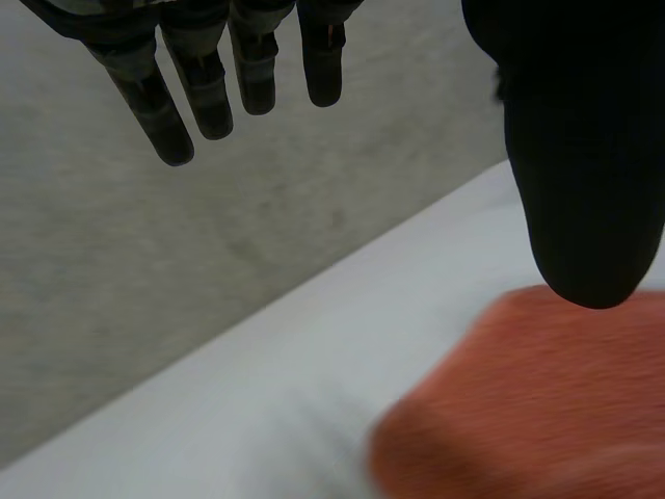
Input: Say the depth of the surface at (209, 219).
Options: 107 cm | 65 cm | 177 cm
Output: 65 cm
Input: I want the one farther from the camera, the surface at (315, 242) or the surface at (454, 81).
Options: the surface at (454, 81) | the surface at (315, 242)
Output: the surface at (454, 81)
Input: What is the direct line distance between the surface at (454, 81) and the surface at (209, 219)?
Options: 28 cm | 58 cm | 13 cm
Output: 58 cm
